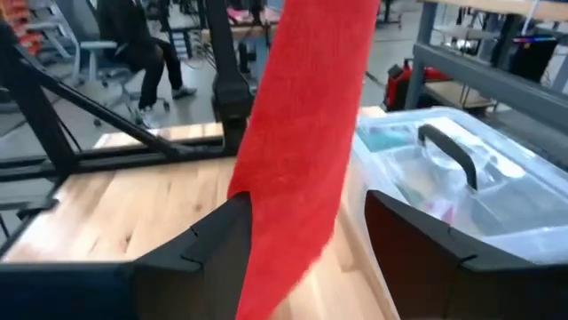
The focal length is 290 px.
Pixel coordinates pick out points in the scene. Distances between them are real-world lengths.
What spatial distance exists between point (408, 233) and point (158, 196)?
53.7 centimetres

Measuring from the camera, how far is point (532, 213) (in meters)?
0.25

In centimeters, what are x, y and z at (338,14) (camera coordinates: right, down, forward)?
(2.0, -5.2, 10.2)

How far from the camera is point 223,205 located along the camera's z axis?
0.09 metres

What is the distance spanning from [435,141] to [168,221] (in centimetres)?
41.8

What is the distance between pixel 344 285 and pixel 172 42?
211.3 cm

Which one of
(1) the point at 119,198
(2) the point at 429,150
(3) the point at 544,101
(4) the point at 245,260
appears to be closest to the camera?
(4) the point at 245,260

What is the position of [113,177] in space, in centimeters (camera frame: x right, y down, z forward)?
(-35.8, 4.0, 59.8)

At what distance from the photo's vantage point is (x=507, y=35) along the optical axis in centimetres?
165.0

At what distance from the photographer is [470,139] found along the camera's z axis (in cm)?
36.3

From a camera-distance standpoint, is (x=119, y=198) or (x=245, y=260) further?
(x=119, y=198)

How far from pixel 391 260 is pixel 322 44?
77mm

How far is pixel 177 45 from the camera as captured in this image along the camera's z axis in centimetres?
204.5

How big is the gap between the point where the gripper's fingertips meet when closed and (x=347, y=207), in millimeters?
396

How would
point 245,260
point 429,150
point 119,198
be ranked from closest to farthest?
point 245,260 → point 429,150 → point 119,198

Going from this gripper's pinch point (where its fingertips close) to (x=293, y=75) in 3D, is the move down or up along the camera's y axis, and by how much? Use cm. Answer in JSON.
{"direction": "up", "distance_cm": 4.9}

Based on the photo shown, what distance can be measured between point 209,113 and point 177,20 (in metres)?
0.91

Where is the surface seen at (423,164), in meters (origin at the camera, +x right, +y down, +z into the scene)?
(0.163, 0.006, 0.328)

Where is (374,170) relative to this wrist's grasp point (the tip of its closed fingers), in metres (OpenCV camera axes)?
(0.090, -0.006, 0.202)

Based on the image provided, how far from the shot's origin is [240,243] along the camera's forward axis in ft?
0.28

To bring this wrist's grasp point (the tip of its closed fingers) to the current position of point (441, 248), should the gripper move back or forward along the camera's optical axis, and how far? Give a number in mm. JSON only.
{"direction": "back", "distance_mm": 46}

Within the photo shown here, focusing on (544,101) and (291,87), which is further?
(544,101)

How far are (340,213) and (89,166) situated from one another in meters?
0.54

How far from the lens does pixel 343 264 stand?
39.3 cm

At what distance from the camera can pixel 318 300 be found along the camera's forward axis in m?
0.35

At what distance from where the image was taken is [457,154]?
11.32 inches
